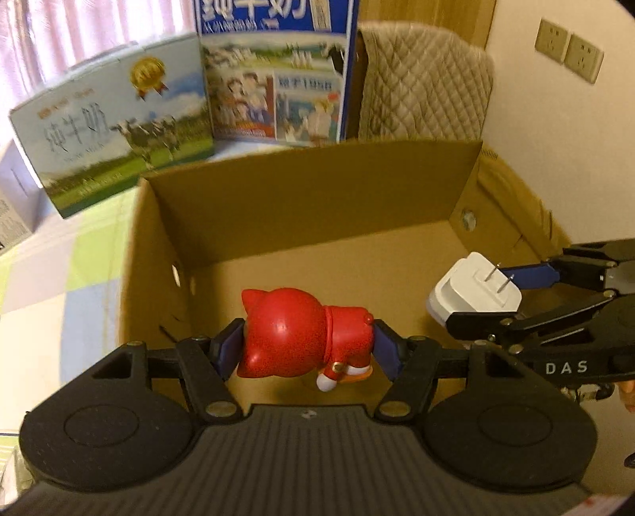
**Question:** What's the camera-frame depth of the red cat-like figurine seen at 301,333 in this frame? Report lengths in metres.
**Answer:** approx. 0.126 m

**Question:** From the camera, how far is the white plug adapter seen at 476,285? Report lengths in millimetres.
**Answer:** approx. 176 mm

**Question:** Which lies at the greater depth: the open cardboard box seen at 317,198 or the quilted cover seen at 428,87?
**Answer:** the quilted cover

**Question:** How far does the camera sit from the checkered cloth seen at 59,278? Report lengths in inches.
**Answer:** approx. 11.2 in

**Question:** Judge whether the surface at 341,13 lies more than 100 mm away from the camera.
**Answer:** yes

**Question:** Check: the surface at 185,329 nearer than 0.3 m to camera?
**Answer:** yes

